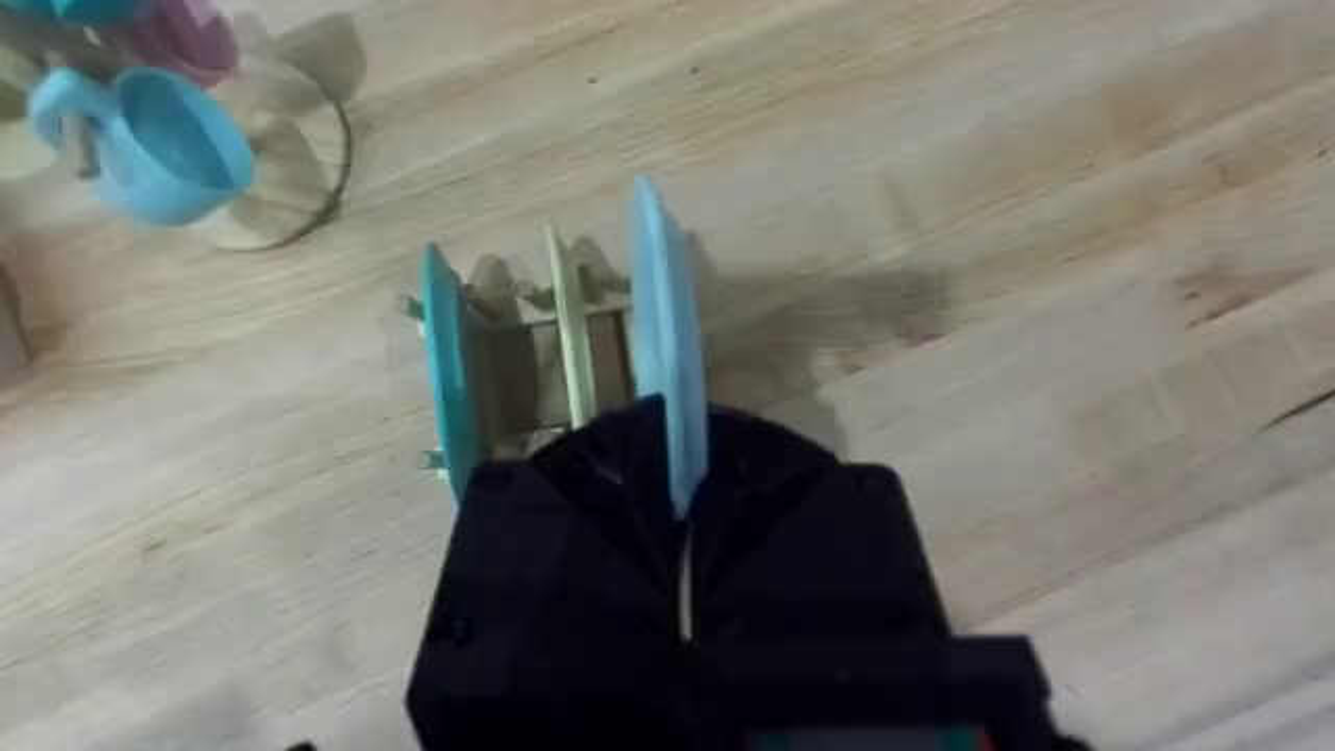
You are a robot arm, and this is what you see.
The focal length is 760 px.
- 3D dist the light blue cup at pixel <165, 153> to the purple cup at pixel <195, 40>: 8.4 cm
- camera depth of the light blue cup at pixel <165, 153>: 28.1 cm
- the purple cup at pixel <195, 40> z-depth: 33.1 cm
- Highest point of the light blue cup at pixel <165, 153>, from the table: 13.5 cm
